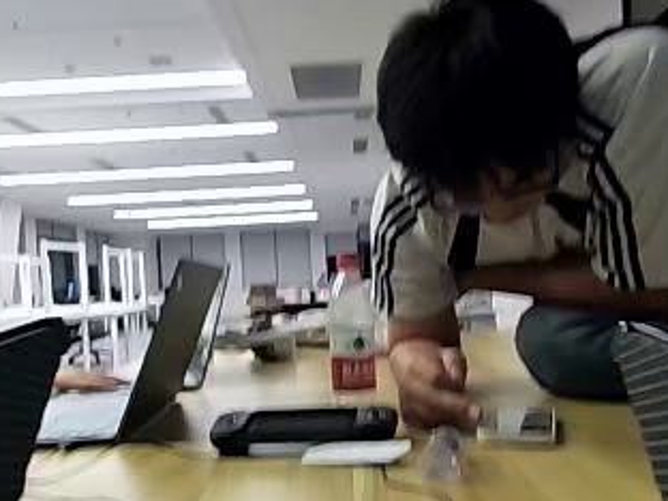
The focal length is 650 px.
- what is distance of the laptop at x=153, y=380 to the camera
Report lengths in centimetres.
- 82.8 cm or so.
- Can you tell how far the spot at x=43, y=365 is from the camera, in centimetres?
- It's 8.6 cm away.
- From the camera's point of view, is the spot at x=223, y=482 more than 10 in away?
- Yes
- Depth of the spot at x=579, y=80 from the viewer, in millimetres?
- Estimated at 708 mm.
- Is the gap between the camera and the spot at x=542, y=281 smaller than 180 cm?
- Yes
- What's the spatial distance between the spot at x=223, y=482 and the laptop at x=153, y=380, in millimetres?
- Approximately 293 mm.
